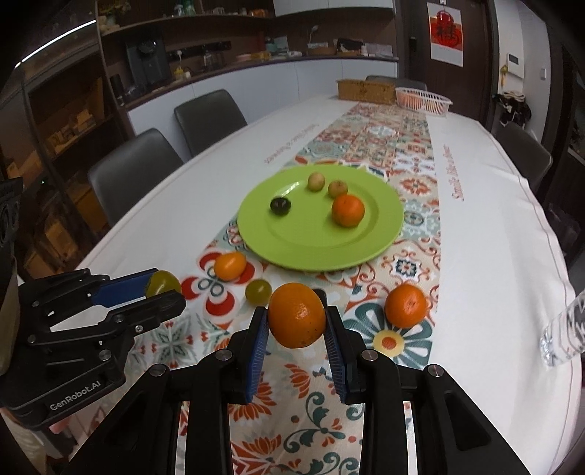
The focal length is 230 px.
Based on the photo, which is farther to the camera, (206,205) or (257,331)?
(206,205)

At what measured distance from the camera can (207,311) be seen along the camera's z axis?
0.224 meters

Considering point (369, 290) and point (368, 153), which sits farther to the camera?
point (368, 153)

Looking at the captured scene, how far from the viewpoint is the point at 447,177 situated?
34.4 centimetres

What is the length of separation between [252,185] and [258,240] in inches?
6.56

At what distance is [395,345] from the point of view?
0.175m

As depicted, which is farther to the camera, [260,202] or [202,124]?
[202,124]

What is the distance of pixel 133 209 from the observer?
40.4cm

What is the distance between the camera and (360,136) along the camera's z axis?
1.623 feet

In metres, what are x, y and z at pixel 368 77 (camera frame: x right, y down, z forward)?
(0.405, -0.970, 0.932)

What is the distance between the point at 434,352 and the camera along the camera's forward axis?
0.163m

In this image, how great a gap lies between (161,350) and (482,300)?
1.174 ft

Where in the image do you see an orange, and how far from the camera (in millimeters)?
(297, 315), 105 millimeters

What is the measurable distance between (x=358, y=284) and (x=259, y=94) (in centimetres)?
155.5

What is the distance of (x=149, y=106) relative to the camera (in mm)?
693

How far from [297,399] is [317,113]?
809mm

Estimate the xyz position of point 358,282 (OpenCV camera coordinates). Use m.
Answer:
(0.065, 0.032, 0.226)

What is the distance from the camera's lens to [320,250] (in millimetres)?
244
